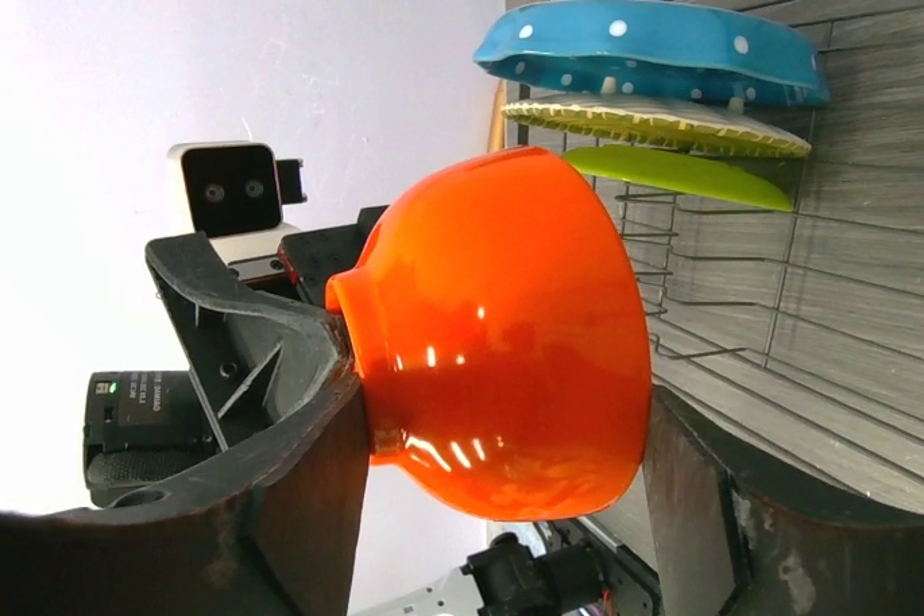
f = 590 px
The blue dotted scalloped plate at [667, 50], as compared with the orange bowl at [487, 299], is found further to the right in the image.
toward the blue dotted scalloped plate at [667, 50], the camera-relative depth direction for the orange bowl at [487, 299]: farther
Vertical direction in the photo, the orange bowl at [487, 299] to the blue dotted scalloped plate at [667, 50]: up.
